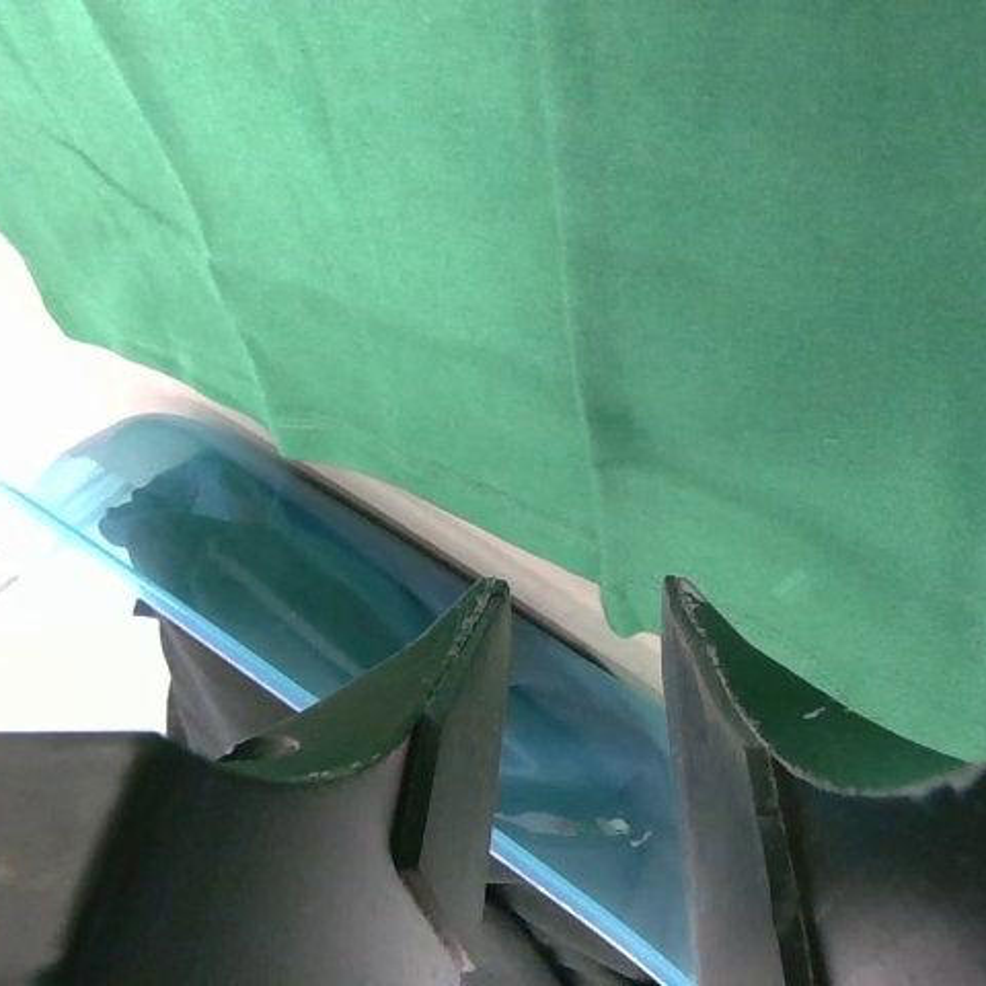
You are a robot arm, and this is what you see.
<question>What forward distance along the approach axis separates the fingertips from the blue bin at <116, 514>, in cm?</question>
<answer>about 9.2 cm</answer>
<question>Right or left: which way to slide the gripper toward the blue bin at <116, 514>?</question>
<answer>left</answer>
